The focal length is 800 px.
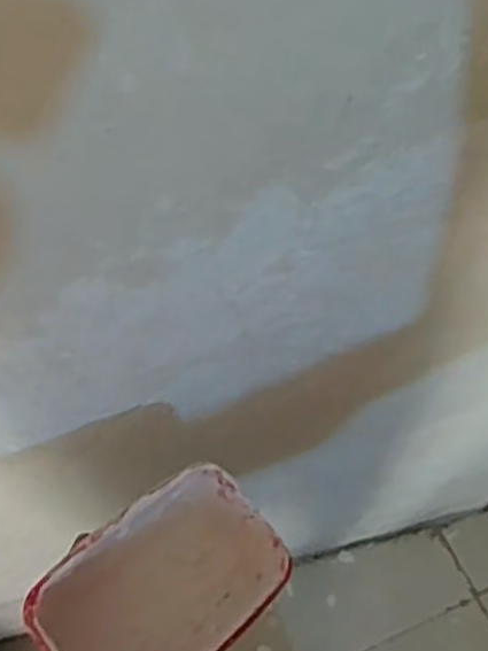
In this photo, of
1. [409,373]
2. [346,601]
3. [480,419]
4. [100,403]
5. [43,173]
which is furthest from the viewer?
[346,601]

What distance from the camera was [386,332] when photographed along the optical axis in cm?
67.2

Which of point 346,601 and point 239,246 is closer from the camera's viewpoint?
point 239,246

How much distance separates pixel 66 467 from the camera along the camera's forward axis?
2.366ft

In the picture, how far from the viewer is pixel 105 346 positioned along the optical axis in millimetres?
522

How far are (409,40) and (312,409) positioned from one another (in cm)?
48.1

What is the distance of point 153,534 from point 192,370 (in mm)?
127

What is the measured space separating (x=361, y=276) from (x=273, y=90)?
0.22 metres

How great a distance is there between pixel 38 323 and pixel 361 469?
2.255ft

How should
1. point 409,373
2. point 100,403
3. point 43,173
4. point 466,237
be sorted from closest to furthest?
point 43,173, point 466,237, point 100,403, point 409,373

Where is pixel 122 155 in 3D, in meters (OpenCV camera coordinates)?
(-0.055, -0.077, 0.361)

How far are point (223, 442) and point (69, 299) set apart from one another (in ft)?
1.18

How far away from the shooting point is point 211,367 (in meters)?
0.63

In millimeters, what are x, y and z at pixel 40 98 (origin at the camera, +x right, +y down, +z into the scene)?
(-83, -93, 321)

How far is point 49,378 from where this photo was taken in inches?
21.65

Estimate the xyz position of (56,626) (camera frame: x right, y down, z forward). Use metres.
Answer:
(-0.121, 0.194, 0.516)

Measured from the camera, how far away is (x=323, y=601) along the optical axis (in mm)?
1562

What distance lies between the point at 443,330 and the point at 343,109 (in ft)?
1.20

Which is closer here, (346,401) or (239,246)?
(239,246)

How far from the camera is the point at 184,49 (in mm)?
317

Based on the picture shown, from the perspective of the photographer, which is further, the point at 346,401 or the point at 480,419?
the point at 480,419

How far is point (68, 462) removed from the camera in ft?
2.34

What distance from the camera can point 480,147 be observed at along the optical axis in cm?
45.4
